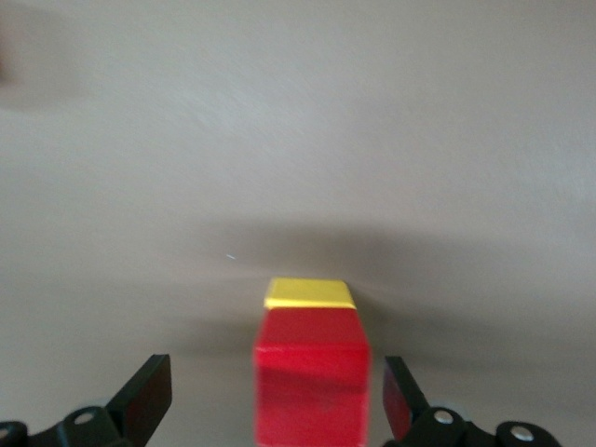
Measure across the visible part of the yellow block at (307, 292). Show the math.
Real span ≈ 5.0 cm
Edge pixels: (267, 293), (349, 292)
Span in the image = √((349 − 267)² + (293 − 292)²) = 82 px
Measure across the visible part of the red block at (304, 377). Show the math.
Real span ≈ 4.9 cm
Edge pixels: (256, 377), (368, 377)
Span in the image = 368 − 256 = 112 px
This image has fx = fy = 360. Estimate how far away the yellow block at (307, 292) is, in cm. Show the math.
Depth = focal length × real span ÷ span in the image = 360 × 5.0 ÷ 82 = 22.0 cm
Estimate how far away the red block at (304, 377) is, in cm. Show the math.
Depth = focal length × real span ÷ span in the image = 360 × 4.9 ÷ 112 = 15.8 cm
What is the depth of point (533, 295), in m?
0.247
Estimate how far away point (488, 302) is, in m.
0.248
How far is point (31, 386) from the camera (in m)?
0.261
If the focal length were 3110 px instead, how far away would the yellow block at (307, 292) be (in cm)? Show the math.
Depth = focal length × real span ÷ span in the image = 3110 × 5.0 ÷ 82 = 189.6 cm
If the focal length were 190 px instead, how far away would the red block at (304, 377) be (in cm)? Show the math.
Depth = focal length × real span ÷ span in the image = 190 × 4.9 ÷ 112 = 8.3 cm
